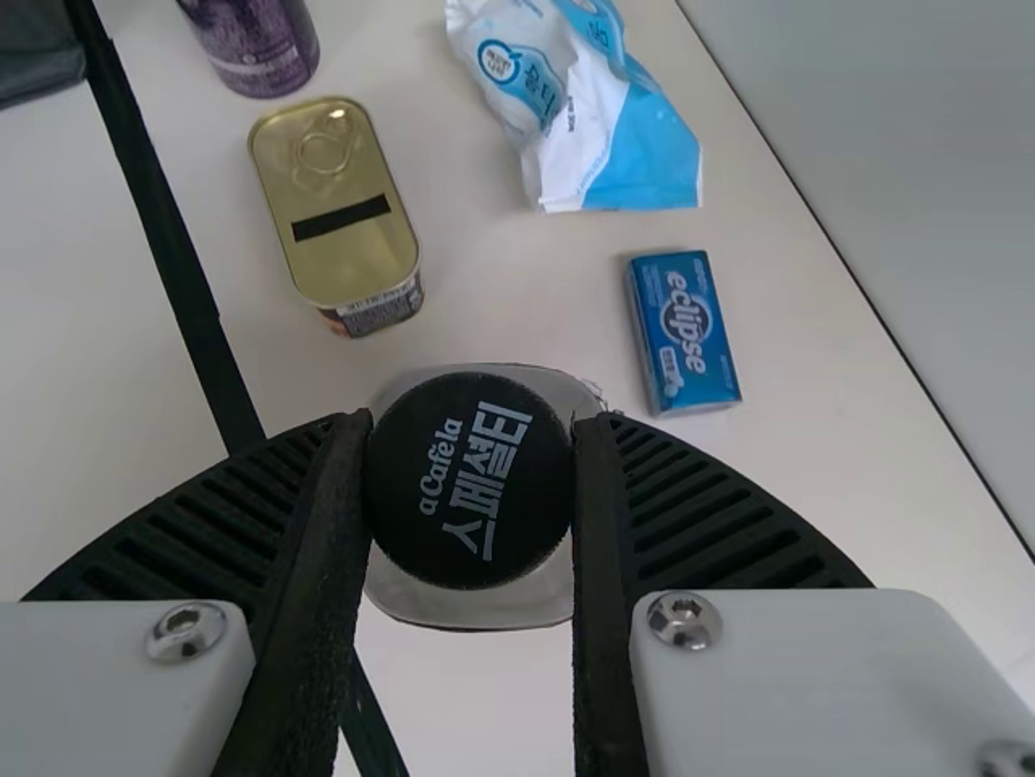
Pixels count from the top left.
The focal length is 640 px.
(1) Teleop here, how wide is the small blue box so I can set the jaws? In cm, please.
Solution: It measures about 4.2 centimeters.
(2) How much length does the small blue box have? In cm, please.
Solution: It's about 7.8 centimeters long.
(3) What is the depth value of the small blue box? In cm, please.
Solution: About 29.9 centimeters from the camera.
